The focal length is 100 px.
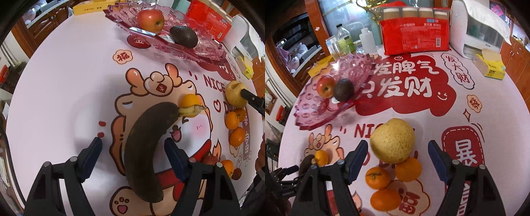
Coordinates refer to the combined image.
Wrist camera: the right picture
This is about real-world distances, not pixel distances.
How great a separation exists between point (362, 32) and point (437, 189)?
0.559m

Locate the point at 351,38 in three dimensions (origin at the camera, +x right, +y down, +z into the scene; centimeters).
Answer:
(-23.3, -37.8, 36.3)

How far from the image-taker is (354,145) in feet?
0.610

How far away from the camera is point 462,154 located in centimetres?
15.2

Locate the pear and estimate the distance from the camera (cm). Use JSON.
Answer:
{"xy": [392, 140], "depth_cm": 11.6}

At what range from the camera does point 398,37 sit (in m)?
0.282

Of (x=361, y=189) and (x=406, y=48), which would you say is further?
(x=406, y=48)

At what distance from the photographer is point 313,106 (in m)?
0.228

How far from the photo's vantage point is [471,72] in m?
0.266

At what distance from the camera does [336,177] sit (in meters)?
0.052

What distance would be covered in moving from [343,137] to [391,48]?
13.20 inches

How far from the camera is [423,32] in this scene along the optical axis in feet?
0.887

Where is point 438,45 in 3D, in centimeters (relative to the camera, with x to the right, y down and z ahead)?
(16.6, -28.3, 32.2)

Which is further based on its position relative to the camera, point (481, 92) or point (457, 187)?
point (481, 92)

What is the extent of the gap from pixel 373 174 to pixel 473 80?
36.0 centimetres

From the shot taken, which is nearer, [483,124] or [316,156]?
[316,156]

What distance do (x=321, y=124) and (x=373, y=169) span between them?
117 mm

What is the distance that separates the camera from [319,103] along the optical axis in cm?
25.3
